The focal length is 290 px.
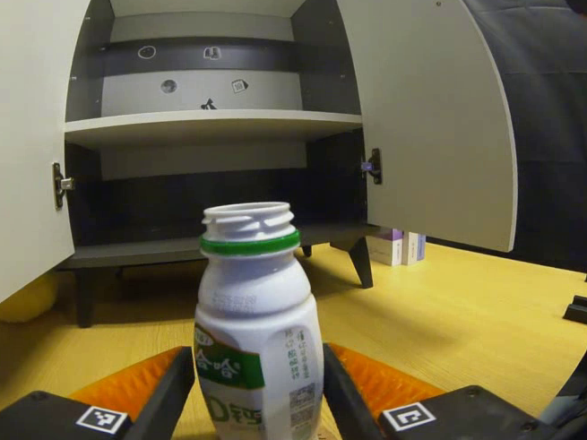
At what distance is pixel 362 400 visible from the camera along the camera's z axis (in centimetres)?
9.0

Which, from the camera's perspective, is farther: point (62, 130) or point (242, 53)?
point (242, 53)

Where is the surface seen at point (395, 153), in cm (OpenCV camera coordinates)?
(16.5, -11.7, 42.4)

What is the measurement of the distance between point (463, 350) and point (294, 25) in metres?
0.945

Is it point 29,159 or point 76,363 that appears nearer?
point 29,159

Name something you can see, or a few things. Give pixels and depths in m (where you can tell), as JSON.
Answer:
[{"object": "yellow wooden counter", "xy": [469, 319], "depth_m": 0.375}, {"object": "grey cabinet", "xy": [208, 125], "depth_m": 0.414}, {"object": "green band", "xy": [252, 245]}]

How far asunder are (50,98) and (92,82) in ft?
0.881

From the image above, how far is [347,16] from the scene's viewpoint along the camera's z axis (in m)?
0.430

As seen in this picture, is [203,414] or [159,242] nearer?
[203,414]

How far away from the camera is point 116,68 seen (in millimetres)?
521

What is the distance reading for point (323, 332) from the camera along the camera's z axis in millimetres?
382

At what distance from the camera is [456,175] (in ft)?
1.077

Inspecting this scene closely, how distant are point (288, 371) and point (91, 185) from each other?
549 millimetres

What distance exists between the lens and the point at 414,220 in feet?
1.332

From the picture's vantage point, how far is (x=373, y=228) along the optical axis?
47.7cm

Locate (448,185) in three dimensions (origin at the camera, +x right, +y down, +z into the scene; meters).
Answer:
(0.209, -0.049, 0.342)

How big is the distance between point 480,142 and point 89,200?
24.99 inches

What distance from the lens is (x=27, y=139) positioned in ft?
0.639
